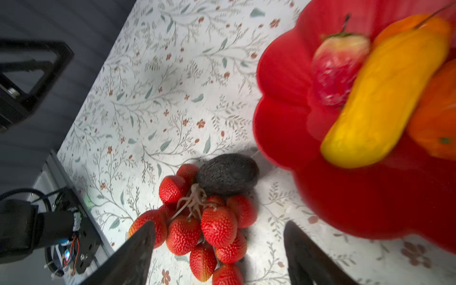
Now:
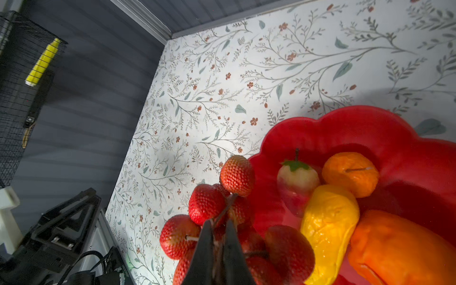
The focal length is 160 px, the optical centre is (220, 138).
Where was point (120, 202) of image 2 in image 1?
[81, 137]
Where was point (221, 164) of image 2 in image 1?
[227, 74]
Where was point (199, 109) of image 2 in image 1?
[201, 20]
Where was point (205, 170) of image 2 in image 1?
[204, 84]
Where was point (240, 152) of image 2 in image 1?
[254, 57]
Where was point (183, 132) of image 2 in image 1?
[176, 48]
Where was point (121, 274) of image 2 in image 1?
[76, 214]
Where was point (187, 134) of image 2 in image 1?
[181, 49]
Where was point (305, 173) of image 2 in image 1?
[356, 38]
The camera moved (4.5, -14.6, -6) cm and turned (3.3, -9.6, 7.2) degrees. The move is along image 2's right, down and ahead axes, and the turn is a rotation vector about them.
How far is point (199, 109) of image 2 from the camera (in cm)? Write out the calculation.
In image 1: (201, 20)
Lens distortion: small, but non-square pixels can throw off triangulation
Depth ≈ 43.0 cm
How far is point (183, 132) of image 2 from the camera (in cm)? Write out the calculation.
In image 1: (176, 48)
Lens distortion: small, but non-square pixels can throw off triangulation
Depth ≈ 45.0 cm
